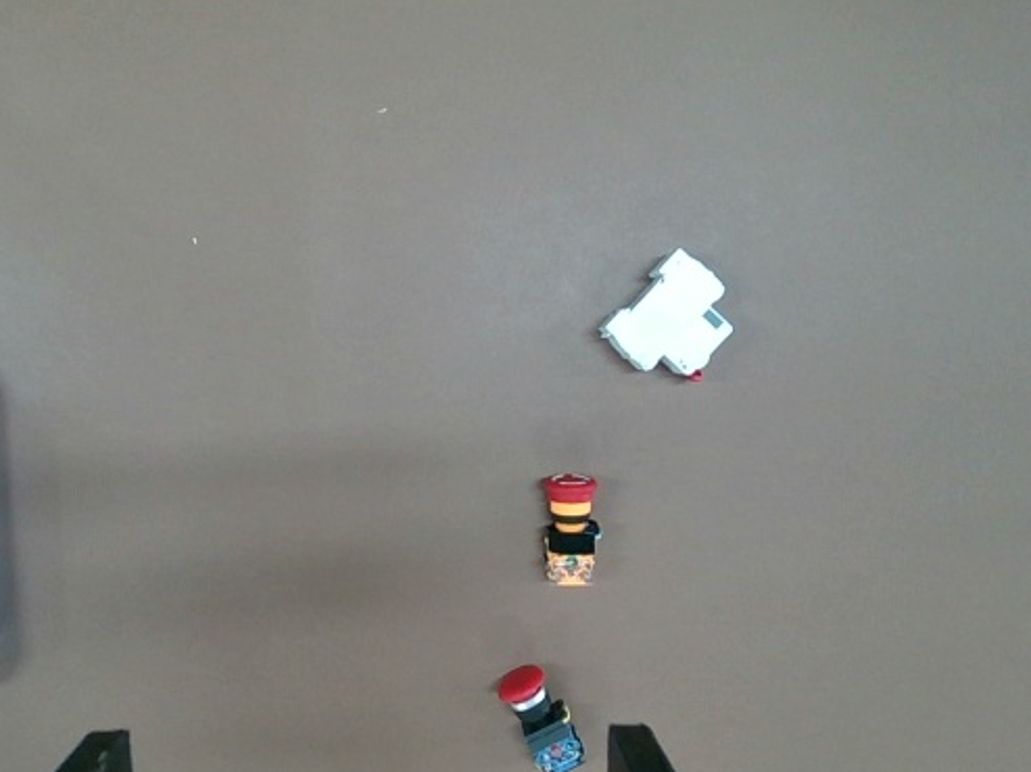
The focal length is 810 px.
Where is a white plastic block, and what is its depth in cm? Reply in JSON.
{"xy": [673, 328], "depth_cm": 55.5}
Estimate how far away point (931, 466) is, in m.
0.589
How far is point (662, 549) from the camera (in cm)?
60.9
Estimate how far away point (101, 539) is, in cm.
63.4
